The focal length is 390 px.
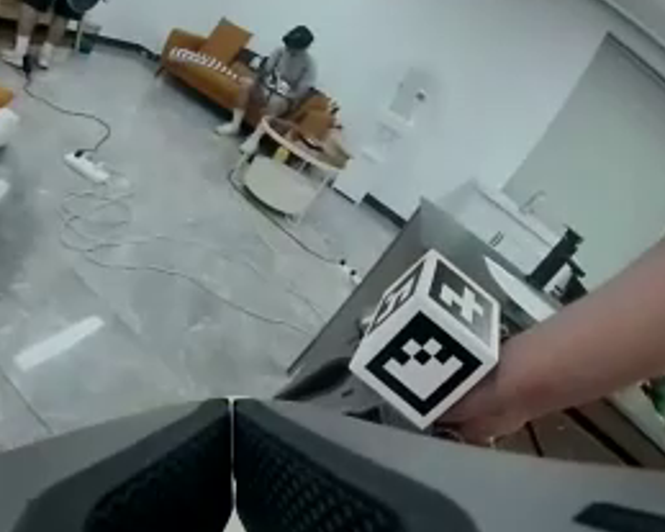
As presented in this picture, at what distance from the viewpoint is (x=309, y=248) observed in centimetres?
225.7

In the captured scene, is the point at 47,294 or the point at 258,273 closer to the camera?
the point at 47,294

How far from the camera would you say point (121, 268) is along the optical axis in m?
1.216

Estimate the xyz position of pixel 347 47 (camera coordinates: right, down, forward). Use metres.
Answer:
(0.215, -1.972, 3.250)

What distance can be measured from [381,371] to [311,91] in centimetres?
332.7

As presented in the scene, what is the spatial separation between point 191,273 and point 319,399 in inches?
49.27

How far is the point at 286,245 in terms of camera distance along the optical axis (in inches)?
83.35

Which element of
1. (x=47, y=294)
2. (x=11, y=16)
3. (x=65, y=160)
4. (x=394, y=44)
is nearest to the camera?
(x=47, y=294)

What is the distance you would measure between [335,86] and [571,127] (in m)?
2.126

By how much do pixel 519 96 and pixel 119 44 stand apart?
3920mm

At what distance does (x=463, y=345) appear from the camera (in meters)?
0.234

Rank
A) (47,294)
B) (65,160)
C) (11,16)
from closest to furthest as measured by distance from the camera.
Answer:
(47,294), (65,160), (11,16)

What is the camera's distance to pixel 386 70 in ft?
10.702

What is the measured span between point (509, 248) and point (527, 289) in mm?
2304

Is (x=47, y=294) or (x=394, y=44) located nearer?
(x=47, y=294)

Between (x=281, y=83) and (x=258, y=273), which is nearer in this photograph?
(x=258, y=273)

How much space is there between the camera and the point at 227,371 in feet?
3.962

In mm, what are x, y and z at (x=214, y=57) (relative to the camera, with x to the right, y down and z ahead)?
(-1090, -2049, 3326)

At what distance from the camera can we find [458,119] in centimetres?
329.1

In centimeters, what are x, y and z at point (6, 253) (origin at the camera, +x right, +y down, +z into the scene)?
(-98.3, -1.2, 91.7)

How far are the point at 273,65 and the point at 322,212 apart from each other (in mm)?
1345

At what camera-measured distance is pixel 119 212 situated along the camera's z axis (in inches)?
55.95

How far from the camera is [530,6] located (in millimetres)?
2824
